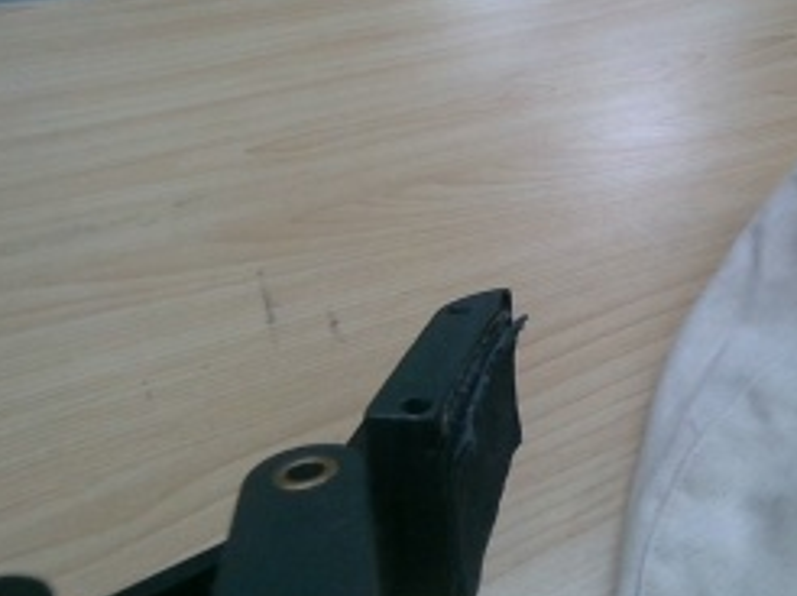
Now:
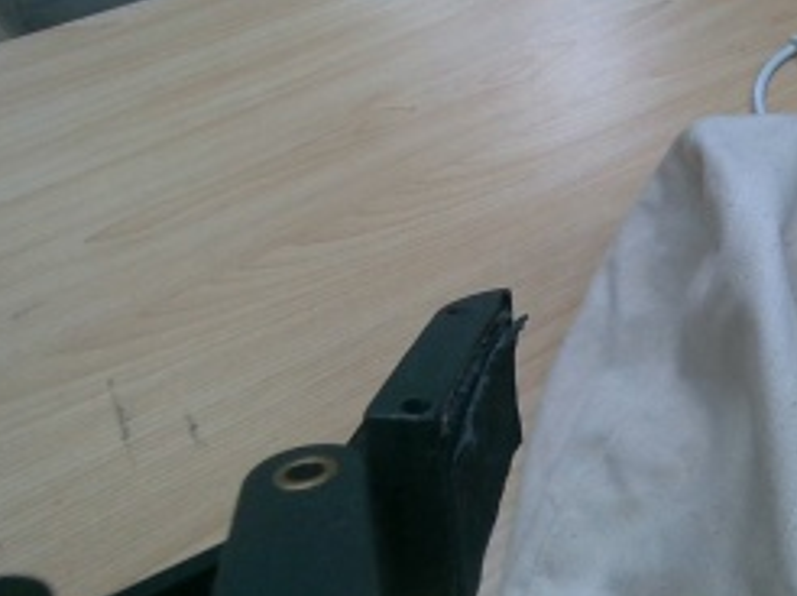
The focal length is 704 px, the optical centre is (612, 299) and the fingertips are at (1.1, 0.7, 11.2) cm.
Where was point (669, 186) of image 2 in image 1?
out of view
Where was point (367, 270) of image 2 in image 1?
[506, 215]
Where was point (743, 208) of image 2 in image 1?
out of view
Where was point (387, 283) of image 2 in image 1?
[523, 229]
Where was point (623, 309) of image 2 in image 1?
[765, 271]
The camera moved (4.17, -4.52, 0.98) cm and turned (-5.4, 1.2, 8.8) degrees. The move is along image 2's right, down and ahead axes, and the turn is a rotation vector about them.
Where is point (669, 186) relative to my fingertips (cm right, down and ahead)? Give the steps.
Match in image 1: out of view, so can't triangulate
Depth by eye ≈ 23.9 cm
Right of the camera = (x - centre x) · depth / focal length = (669 - 612) · 23.9 / 704 = 1.9 cm
Down from the camera = (y - centre y) · depth / focal length = (186 - 299) · 23.9 / 704 = -3.8 cm
From the fingertips = (right, down, depth) - fingertips = (1.9, -3.8, 23.9) - (1.1, 0.7, 11.2) = (0.8, -4.5, 12.7) cm
Between the fingers? no
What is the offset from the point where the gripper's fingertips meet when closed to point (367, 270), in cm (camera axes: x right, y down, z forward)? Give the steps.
Match in image 1: (506, 215)
Lens distortion: small
Without the rotation = (506, 215) rotated by (5.4, -1.2, -8.8) degrees = (472, 165)
Shift in x = 472 - 367 = 105 px
Pixels from centre = 472 - 612 = -140 px
Depth = (focal length · move right - pixels from centre · move ahead) / shift = (704 · 4.17 - (-140) · 0.98) / 105 = (2935.68 - (-137.2)) / 105 = 3072.88 / 105 = 29.3 cm
Right of the camera = (x - centre x) · depth / focal length = (367 - 612) · 29.3 / 704 = -10.2 cm
Down from the camera = (y - centre y) · depth / focal length = (270 - 299) · 29.3 / 704 = -1.2 cm
From the fingertips = (right, down, depth) - fingertips = (-10.2, -1.2, 29.3) - (1.1, 0.7, 11.2) = (-11.3, -1.9, 18.1) cm
Between the fingers? no
